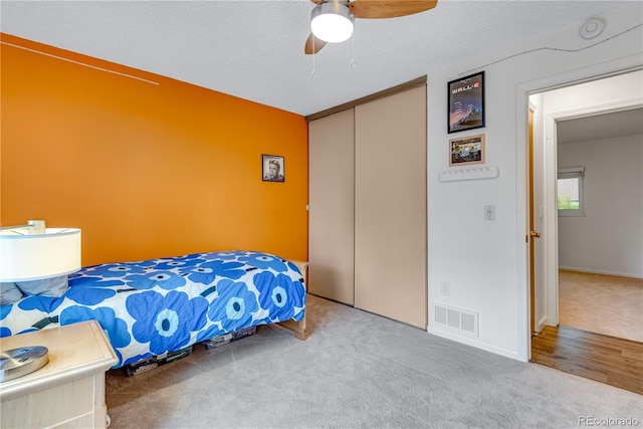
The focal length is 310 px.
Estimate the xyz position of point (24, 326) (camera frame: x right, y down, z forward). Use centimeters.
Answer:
(-149, 56, 157)

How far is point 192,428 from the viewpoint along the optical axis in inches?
64.1

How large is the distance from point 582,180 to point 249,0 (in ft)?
21.5

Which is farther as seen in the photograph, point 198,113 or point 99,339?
point 198,113

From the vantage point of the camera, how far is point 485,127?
2.57 m

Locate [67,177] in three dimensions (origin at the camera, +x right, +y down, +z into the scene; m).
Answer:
(-2.06, -0.30, 2.53)

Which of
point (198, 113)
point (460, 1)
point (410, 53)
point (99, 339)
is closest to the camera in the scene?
point (99, 339)

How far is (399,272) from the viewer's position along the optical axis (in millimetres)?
3209

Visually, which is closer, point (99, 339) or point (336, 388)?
point (99, 339)

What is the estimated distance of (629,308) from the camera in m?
3.56

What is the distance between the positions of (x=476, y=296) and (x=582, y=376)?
801 millimetres

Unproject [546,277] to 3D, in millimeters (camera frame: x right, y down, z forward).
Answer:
(2218, 625, 3082)

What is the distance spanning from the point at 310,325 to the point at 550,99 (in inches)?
127

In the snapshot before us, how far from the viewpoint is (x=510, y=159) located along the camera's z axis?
243 cm

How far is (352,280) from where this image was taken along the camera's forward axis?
3.71m

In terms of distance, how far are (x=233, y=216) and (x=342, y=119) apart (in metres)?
1.75

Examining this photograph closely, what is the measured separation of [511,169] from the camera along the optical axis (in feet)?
7.95

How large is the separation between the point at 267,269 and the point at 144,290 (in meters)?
0.89

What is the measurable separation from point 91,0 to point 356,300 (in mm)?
3415

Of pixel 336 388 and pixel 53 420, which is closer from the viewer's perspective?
pixel 53 420

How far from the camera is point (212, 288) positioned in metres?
2.19

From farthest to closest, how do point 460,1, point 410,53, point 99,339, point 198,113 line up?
point 198,113 > point 410,53 > point 460,1 > point 99,339

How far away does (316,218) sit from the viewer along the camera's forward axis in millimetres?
4195
